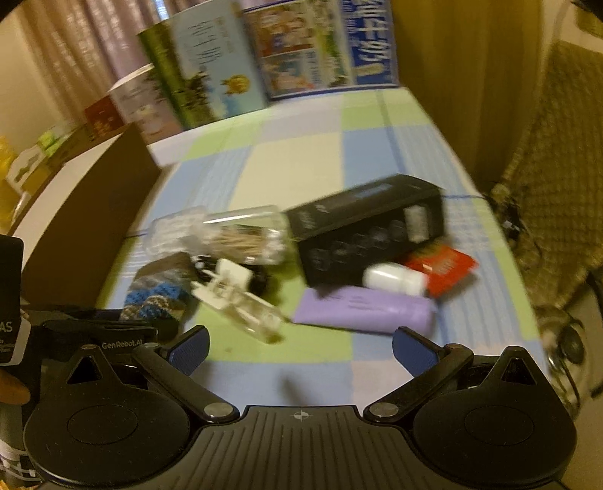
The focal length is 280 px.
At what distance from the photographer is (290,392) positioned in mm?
196

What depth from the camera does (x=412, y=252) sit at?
0.218 m

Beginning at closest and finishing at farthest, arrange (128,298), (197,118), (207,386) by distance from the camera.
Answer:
1. (207,386)
2. (128,298)
3. (197,118)

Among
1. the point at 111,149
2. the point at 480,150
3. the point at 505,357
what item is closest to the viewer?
the point at 505,357

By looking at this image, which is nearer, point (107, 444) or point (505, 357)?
point (107, 444)

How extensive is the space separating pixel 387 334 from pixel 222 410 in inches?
6.87

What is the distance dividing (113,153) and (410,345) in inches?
17.41

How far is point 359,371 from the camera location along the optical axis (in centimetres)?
19.5

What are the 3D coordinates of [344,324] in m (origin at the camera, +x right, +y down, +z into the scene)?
(0.034, 0.050, 0.211)

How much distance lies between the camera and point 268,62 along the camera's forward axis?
18.47 inches

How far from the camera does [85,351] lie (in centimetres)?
6.8

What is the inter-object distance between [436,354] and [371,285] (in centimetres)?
13.2

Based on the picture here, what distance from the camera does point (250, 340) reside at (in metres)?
0.231

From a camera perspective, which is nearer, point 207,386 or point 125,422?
point 125,422

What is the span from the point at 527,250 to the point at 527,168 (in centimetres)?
22.6

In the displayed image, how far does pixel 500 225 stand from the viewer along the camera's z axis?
0.549 m

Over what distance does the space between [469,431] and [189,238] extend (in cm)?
25.6

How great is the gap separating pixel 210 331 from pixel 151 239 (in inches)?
6.19

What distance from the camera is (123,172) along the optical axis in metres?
0.357

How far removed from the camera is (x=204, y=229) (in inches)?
9.86

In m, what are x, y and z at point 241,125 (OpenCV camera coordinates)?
(-0.116, -0.261, 0.496)

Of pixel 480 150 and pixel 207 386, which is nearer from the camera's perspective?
pixel 207 386

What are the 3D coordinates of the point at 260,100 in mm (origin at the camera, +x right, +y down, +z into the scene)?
(-81, -326, 508)
